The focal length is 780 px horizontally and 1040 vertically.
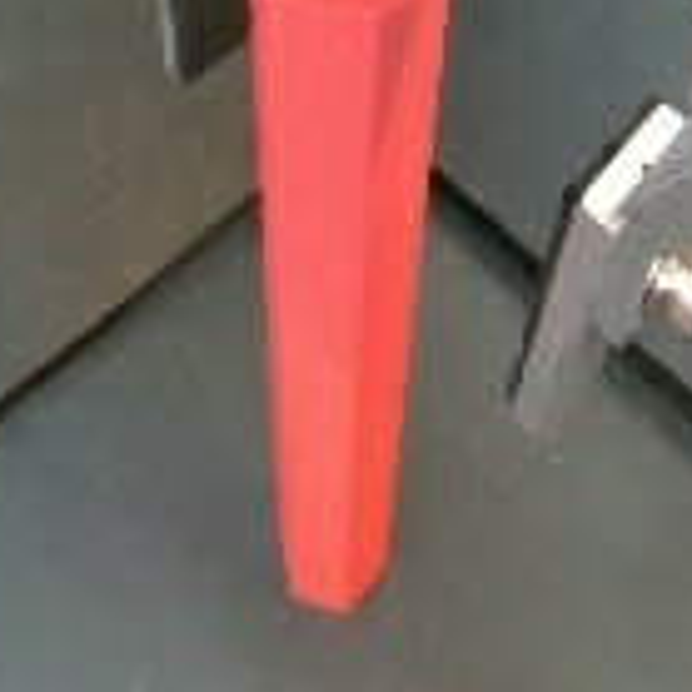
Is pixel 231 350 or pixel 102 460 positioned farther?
pixel 231 350

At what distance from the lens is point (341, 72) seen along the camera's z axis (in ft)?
0.386

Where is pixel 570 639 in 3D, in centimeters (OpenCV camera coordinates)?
(6.4, 6.3, 22.6)

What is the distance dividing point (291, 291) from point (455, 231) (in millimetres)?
164

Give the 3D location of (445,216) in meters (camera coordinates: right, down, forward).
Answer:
(0.038, -0.038, 0.307)

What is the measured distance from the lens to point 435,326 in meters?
0.281

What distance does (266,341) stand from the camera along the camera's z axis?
10.84 inches

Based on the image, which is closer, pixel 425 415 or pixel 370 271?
pixel 370 271

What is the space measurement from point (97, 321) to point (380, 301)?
0.151 m

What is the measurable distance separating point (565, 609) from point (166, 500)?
0.404 ft

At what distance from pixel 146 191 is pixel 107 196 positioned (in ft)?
0.047

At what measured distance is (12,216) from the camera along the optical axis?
250mm

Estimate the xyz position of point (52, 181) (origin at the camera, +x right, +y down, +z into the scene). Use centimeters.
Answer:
(-9.9, -4.1, 25.7)

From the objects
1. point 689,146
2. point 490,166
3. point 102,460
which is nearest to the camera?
point 689,146

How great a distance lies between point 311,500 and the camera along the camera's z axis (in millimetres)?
194

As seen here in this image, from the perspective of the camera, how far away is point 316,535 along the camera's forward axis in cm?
20.3

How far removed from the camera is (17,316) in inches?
9.89

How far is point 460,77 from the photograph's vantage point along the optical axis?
0.994 feet

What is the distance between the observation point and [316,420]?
17.2 centimetres

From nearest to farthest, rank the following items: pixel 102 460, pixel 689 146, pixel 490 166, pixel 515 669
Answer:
pixel 689 146 → pixel 515 669 → pixel 102 460 → pixel 490 166

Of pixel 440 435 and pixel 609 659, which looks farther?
pixel 440 435

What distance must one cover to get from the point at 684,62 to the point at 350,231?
6.94 inches

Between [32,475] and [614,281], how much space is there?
0.651 ft
